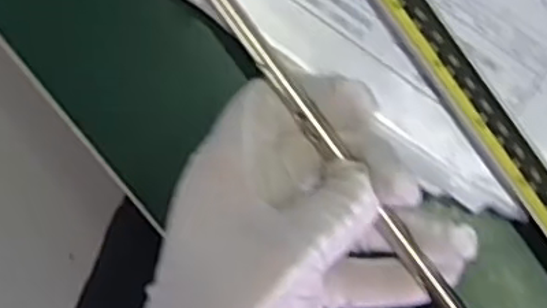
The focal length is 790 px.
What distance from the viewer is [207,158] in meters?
0.260

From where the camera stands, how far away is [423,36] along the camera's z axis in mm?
282

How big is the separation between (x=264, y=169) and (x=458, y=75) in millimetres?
79

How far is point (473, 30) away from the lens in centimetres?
29.2

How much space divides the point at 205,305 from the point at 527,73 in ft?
0.482

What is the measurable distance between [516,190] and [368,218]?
0.190 feet

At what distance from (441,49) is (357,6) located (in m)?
0.036

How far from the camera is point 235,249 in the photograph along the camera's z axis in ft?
0.777

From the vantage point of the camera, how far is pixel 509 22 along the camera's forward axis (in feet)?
0.959

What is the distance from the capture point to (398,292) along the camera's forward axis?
27.4cm

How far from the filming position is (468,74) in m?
0.282

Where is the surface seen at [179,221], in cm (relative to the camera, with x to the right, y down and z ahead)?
(-3.0, 2.1, 25.0)

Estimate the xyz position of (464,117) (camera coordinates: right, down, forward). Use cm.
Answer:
(6.8, -1.3, 28.2)

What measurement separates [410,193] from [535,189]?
51 mm

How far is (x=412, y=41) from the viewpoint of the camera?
11.12 inches

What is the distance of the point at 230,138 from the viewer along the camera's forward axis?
0.861 feet

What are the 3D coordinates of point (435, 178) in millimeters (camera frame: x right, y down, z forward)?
(59, 9, 289)
